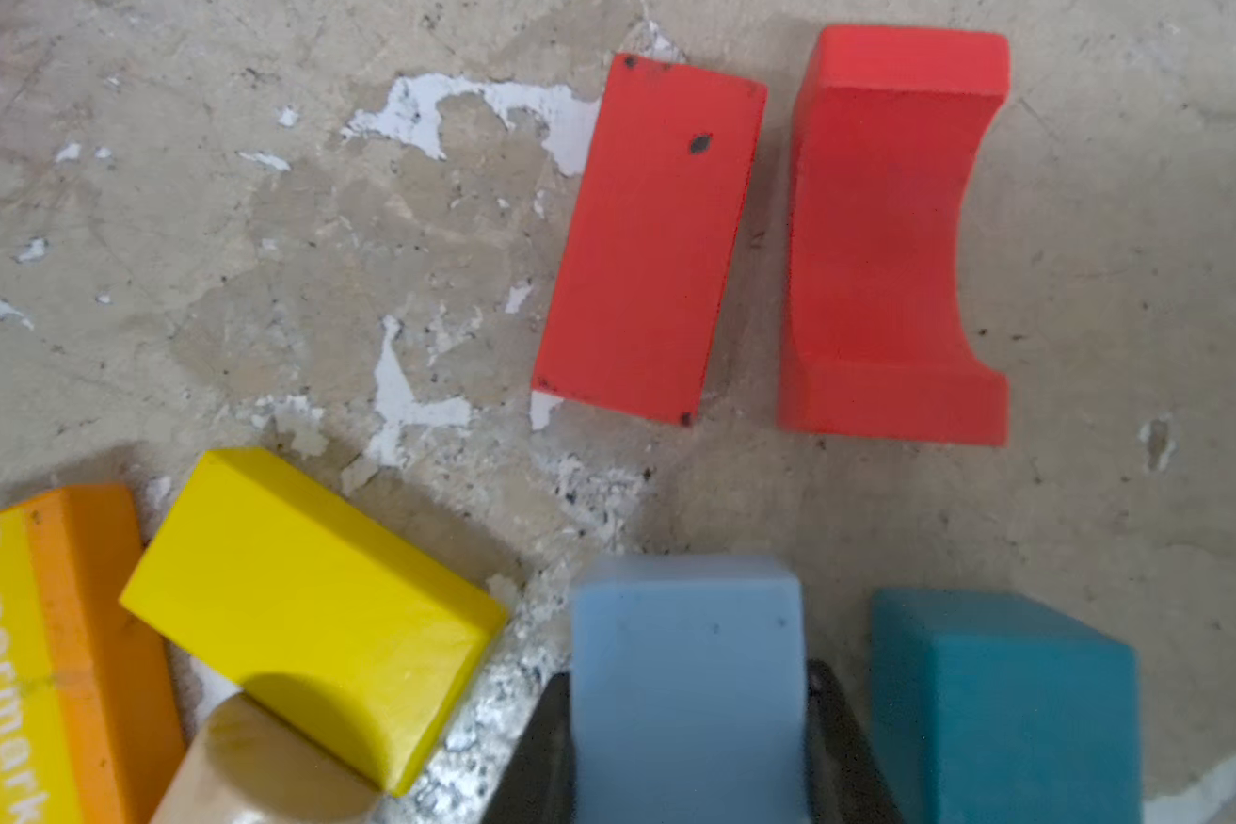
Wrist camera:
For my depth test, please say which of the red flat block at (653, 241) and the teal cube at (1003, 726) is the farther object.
the red flat block
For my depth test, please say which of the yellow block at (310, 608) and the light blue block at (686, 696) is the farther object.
the yellow block
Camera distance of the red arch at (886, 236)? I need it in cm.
11.4 centimeters
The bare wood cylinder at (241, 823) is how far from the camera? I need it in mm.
89 millimeters
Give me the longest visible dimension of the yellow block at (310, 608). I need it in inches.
2.3 inches
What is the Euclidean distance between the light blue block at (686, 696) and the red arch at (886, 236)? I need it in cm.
7.8 centimeters
